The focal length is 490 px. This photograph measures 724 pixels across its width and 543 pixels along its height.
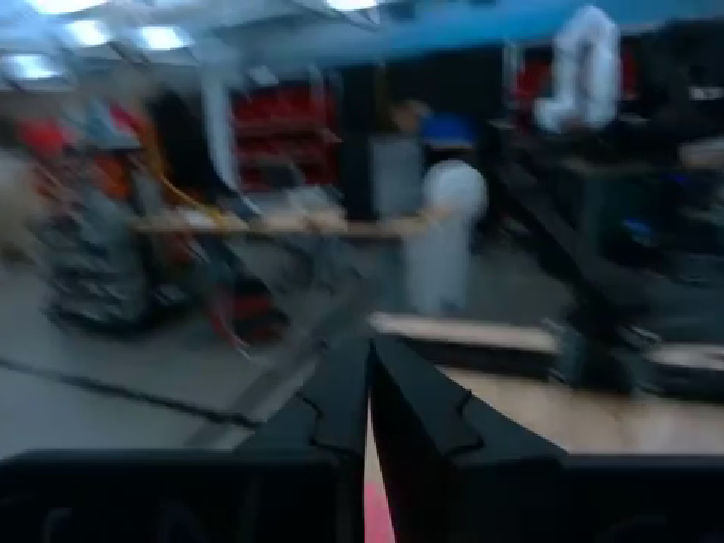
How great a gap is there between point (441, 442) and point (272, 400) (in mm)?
2553

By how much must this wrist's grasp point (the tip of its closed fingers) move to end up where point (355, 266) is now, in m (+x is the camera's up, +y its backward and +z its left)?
(0.069, -4.346, 0.073)

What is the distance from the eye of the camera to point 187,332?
10.821 ft

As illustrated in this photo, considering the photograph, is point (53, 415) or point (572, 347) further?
point (53, 415)

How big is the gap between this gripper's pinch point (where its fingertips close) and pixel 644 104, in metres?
0.599

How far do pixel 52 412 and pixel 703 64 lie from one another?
2913 mm

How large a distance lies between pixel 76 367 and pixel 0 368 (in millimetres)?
524

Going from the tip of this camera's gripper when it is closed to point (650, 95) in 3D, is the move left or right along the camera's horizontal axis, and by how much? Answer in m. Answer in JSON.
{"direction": "right", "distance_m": 0.317}

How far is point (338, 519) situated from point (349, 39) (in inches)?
183.89

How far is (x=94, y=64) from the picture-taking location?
13.923ft

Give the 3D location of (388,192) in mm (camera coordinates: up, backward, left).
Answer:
(354, -2202, -114)

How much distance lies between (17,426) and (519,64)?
3.381m

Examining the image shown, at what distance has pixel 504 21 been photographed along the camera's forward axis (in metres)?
2.861

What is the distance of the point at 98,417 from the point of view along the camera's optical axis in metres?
2.392

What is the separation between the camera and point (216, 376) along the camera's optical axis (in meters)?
2.728

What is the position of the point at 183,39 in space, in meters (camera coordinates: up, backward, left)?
(2.070, -4.259, 1.599)

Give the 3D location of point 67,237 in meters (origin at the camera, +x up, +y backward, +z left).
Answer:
(0.225, -3.085, 1.946)

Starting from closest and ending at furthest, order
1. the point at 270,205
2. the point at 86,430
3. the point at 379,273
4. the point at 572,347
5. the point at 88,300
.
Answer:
1. the point at 572,347
2. the point at 86,430
3. the point at 270,205
4. the point at 88,300
5. the point at 379,273

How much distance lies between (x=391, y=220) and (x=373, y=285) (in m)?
1.821

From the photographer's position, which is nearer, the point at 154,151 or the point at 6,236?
the point at 154,151

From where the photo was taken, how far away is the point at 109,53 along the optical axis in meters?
4.224

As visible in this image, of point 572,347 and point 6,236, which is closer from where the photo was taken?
point 572,347

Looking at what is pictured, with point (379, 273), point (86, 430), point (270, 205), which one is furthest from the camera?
point (379, 273)

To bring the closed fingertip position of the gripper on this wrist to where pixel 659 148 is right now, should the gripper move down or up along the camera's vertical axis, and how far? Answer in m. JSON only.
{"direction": "up", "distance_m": 0.164}

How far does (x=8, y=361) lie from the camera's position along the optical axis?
9.848 ft

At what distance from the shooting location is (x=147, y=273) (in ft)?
10.755

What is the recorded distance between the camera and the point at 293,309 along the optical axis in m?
3.589
